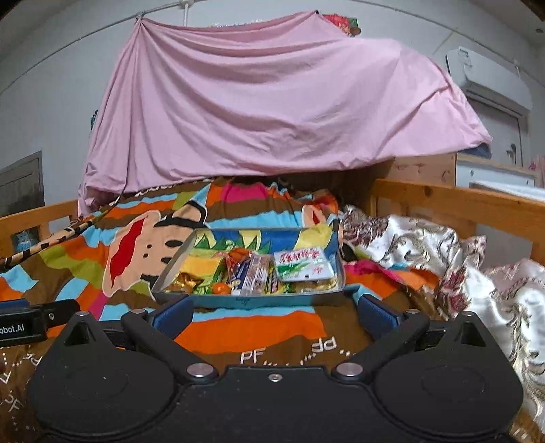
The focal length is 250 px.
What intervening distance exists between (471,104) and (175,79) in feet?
5.33

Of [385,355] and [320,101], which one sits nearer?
[385,355]

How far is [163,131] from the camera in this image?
87.1cm

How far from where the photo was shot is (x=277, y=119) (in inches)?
28.66

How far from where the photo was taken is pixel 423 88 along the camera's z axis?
2.020 ft

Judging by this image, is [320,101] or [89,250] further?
[320,101]

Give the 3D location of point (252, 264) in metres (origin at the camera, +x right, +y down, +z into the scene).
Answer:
(-0.044, 0.057, 0.484)

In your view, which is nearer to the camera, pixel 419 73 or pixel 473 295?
pixel 473 295

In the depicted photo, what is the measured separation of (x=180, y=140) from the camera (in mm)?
853

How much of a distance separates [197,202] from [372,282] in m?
0.53

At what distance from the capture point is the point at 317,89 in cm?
69.5

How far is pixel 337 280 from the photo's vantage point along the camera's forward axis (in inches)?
17.58

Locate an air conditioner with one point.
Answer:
(487, 75)

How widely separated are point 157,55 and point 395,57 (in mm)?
989

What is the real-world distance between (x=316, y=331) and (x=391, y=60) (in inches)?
32.30

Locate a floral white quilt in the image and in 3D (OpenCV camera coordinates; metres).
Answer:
[443,259], at (0.274, 0.040, 0.349)

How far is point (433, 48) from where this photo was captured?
98.7 cm

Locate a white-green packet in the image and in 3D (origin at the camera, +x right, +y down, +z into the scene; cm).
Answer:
(303,264), at (5.0, 5.3, 45.2)

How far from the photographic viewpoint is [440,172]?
463 millimetres

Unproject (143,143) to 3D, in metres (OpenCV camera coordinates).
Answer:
(-0.541, -0.374, 0.893)
